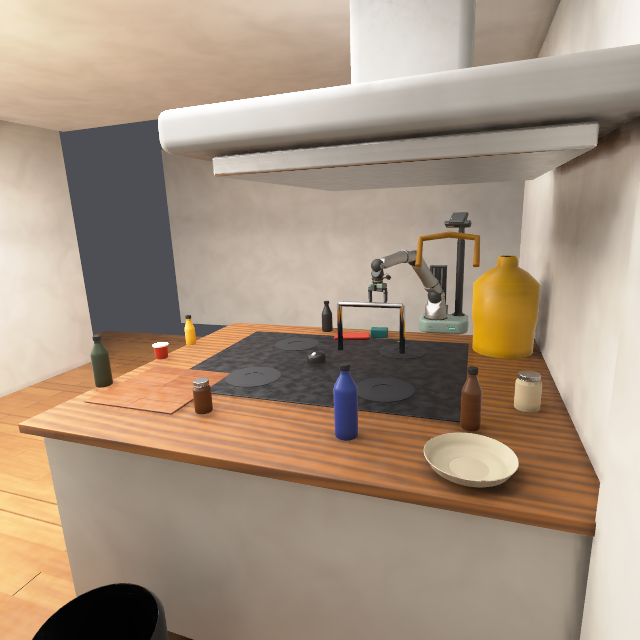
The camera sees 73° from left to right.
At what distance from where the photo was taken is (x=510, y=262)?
217.3 centimetres

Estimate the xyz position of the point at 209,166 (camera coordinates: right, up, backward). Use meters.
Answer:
(-1.621, 2.252, -6.351)

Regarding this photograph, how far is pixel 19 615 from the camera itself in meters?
1.891

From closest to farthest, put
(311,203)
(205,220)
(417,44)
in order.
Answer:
(417,44) < (311,203) < (205,220)

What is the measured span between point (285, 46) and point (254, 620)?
293.8 centimetres

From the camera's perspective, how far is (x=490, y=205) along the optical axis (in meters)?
5.241

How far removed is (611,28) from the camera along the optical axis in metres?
1.278

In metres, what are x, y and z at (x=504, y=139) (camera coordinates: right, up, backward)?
(0.458, 0.448, -1.075)

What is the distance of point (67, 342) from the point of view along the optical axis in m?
5.011

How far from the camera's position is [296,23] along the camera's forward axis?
7.589ft

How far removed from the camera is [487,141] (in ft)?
3.570

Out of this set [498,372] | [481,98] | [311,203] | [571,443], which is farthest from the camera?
[311,203]

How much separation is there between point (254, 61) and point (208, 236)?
4011 millimetres

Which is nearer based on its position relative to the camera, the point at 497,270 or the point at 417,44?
the point at 417,44

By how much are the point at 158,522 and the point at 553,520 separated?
1.323 m

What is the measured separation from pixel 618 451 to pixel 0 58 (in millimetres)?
3621

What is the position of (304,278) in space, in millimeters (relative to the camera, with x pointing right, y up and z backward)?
(-224, 601, -6268)

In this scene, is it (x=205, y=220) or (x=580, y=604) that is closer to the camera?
(x=580, y=604)

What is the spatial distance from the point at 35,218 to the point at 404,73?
4474mm

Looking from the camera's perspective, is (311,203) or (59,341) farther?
(311,203)

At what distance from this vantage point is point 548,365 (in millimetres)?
2039

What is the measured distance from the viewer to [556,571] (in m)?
1.146

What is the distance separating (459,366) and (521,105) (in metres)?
1.317
